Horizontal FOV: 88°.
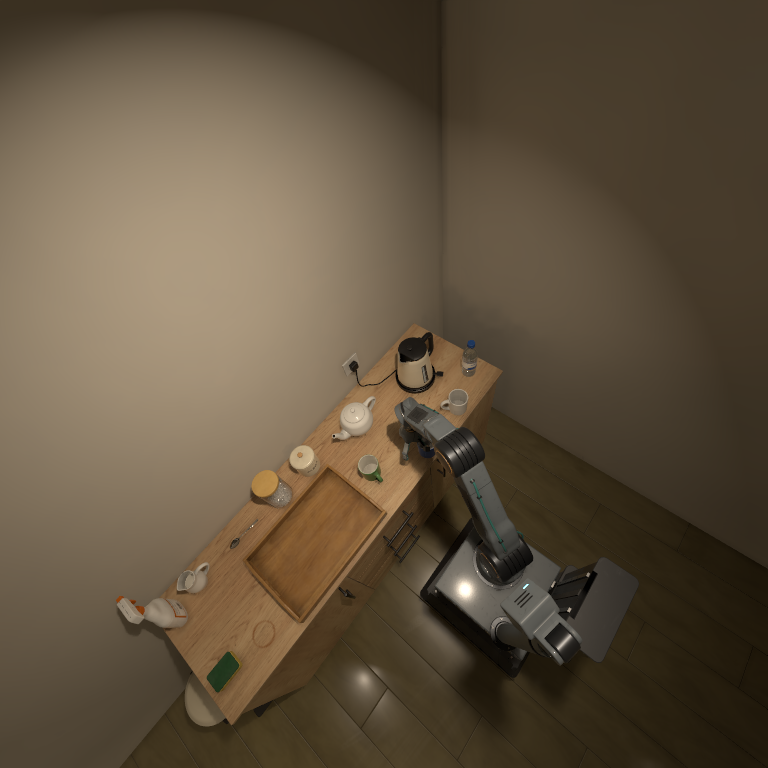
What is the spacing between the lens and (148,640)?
154.2 centimetres

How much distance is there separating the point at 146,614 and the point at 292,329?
40.09 inches

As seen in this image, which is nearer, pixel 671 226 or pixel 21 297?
pixel 21 297

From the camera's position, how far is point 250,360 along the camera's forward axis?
1.21m

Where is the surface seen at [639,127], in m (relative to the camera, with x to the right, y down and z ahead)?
(0.653, -0.656, 1.006)

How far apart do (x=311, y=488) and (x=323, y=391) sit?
0.39 m

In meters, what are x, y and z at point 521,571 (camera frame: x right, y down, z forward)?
(0.416, 0.567, 1.189)

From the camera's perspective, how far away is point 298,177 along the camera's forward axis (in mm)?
1015

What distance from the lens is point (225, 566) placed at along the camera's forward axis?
1476mm

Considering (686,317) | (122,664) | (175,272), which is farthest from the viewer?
(122,664)

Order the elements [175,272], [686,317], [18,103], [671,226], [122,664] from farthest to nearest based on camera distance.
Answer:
[122,664]
[686,317]
[671,226]
[175,272]
[18,103]

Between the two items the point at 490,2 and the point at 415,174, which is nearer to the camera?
the point at 490,2

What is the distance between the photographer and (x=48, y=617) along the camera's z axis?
1098 millimetres

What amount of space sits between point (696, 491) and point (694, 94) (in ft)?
5.68

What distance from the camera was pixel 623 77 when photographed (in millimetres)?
955

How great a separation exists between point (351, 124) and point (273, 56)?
0.923ft

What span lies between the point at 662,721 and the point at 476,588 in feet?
4.34

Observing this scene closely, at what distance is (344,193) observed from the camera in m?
1.17

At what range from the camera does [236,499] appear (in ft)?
5.01

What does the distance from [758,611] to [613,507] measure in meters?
0.72

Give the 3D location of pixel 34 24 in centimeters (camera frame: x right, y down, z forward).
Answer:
(-49.0, -50.4, 55.2)

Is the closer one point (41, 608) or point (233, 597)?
point (41, 608)

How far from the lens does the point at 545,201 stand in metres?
1.32
